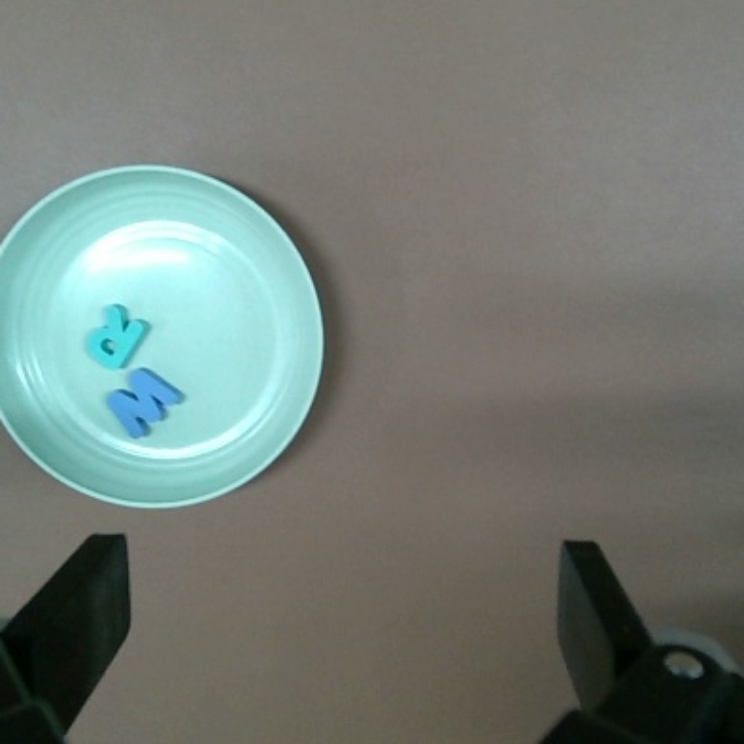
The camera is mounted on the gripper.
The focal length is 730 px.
For the tool tip to get to the mint green plate at (155,242), move it 5.1 inches to the left, 2.8 inches up and 11.0 inches forward.
